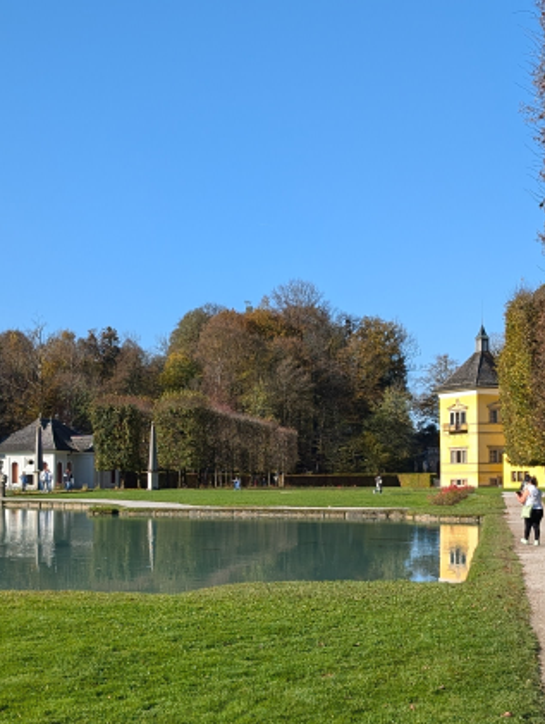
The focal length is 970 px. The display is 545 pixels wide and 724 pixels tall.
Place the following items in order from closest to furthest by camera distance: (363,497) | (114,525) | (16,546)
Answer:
1. (16,546)
2. (114,525)
3. (363,497)

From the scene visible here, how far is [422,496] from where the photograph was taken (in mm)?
45565

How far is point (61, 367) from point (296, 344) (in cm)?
1852

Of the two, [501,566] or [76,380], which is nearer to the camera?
[501,566]

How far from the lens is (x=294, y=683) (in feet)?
22.4

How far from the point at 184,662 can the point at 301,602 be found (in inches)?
164

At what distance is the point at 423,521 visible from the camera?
32797 mm

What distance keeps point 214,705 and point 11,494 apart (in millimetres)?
45533

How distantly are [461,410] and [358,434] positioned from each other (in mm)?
10861

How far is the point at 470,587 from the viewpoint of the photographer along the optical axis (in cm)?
1317

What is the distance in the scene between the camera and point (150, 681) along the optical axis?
6.77 m

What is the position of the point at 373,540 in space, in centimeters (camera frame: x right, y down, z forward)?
(269, 475, 2540)

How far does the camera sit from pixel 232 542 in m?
24.9

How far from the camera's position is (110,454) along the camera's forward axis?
56089 millimetres

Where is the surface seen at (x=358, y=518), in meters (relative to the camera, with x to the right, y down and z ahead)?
(3.08, 5.63, 34.45)

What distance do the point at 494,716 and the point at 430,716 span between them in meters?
0.41

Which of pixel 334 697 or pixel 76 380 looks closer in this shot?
pixel 334 697

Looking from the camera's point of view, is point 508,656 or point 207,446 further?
point 207,446

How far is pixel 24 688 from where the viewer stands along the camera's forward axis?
6425 millimetres

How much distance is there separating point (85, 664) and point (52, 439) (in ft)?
178

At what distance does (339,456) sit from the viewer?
67.1m

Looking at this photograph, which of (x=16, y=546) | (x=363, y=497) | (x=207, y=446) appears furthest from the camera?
(x=207, y=446)

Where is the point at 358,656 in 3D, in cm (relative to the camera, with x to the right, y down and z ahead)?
(72, 245, 789)
